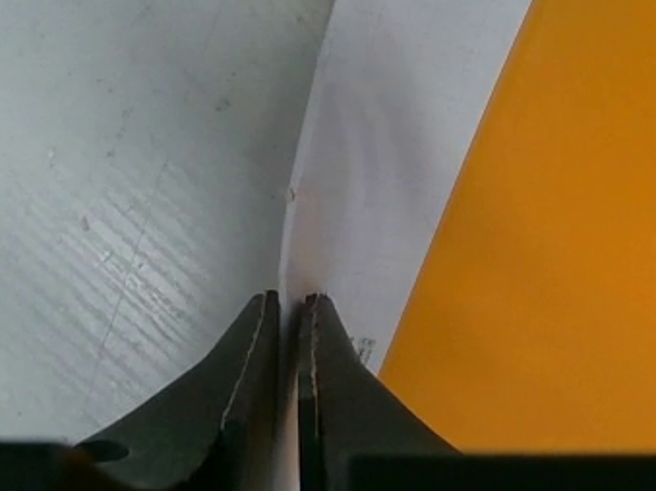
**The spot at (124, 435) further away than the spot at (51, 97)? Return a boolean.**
False

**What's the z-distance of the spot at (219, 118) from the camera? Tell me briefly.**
Estimated at 15.6 cm.

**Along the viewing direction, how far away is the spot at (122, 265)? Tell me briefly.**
Somewhere near 16.1 cm.

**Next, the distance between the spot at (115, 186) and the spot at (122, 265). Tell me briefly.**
Roughly 1.7 cm in a straight line.

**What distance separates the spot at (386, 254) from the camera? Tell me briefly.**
Estimated at 15.8 cm.

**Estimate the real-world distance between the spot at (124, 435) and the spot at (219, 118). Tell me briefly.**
Straight line: 8.8 cm.

